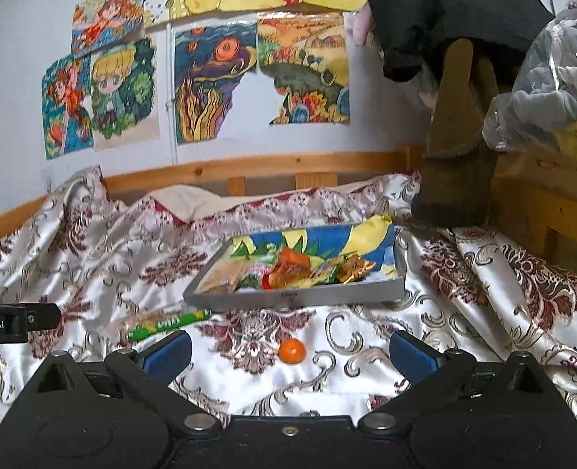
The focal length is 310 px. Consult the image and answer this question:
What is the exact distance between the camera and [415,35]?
44.3 cm

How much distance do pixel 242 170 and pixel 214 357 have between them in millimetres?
592

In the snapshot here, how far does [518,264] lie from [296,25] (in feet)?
2.806

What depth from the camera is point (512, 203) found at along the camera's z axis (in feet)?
1.481

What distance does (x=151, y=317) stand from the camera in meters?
0.425

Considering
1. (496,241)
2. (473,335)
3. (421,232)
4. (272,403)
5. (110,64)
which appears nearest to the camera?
(272,403)

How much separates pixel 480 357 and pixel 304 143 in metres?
0.754

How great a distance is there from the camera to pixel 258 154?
0.860 metres

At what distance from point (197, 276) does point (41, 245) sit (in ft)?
1.149

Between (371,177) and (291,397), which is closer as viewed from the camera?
(291,397)

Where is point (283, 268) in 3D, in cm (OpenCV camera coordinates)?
(-0.9, 5.5, 49.9)

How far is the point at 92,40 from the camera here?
0.747m

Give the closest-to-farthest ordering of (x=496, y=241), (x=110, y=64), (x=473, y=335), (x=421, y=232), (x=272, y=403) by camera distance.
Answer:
(x=272, y=403), (x=473, y=335), (x=496, y=241), (x=421, y=232), (x=110, y=64)

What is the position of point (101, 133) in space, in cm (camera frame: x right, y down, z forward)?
(-63.1, -35.6, 86.2)

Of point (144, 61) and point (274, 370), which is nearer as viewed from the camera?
point (274, 370)

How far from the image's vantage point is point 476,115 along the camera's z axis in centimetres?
41.1

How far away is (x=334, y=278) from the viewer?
0.460 meters

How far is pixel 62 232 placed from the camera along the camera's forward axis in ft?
1.961

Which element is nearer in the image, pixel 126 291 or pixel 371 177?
pixel 126 291

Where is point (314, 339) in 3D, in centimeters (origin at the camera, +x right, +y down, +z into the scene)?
(3.4, 13.9, 39.1)

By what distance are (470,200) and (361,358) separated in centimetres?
34.0

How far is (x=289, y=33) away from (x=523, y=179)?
743 mm

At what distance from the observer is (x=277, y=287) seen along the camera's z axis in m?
0.495
